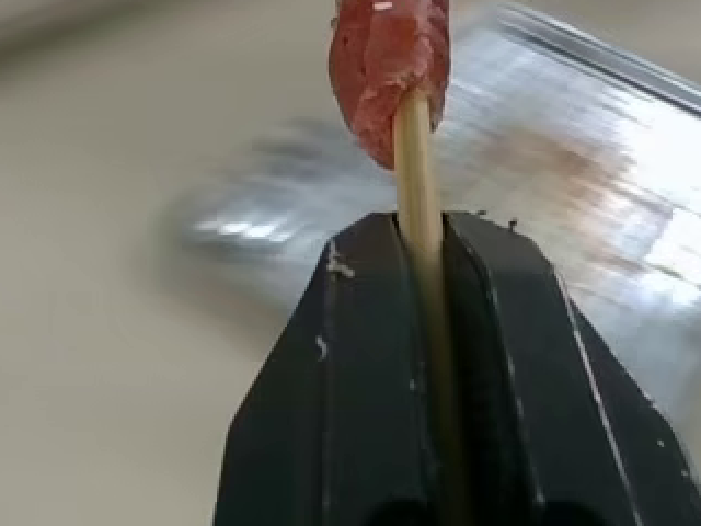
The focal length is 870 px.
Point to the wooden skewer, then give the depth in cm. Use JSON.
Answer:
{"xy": [417, 176], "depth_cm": 9.9}

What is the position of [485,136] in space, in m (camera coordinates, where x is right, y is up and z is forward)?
(0.049, 0.046, 0.314)

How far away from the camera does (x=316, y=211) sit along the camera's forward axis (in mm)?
259

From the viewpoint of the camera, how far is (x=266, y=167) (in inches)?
11.10

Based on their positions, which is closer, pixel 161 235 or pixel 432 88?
pixel 432 88

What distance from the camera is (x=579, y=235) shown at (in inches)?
10.86

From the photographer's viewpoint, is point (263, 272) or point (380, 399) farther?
point (263, 272)

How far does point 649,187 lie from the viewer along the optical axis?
0.997ft

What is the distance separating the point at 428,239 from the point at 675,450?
3.5cm

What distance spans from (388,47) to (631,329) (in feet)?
0.51

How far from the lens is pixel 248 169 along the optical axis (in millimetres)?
281

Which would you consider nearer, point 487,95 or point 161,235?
point 161,235

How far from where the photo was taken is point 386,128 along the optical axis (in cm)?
11.5

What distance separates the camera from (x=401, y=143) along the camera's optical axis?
0.10m

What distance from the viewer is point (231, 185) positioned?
0.27m

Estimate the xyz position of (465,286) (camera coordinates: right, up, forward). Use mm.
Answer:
(10, -2, 79)

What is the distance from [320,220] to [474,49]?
0.512ft
